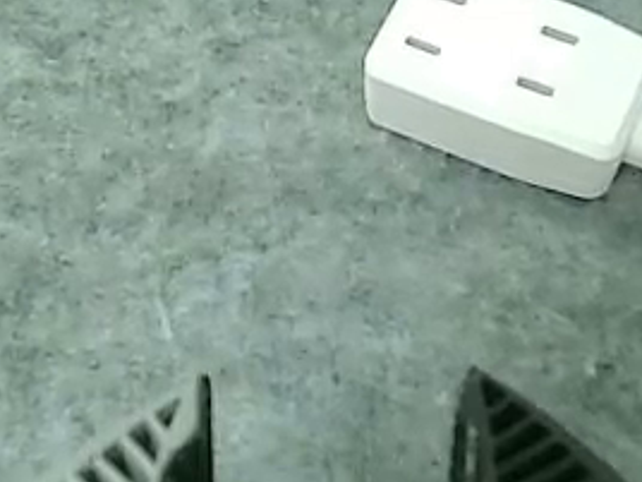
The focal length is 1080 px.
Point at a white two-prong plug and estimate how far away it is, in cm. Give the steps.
Location: (497, 73)
Edges: (493, 169), (556, 1)
Size in pixels = sqrt((556 - 493)^2 + (169 - 1)^2) = 179 px
Real size ≈ 3.3 cm
Distance from the camera = focal length * real size / size in pixels = 1080 * 3.3 / 179 = 19.9 cm
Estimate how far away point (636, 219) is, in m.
0.20
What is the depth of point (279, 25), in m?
0.22
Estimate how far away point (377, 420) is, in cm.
18.3
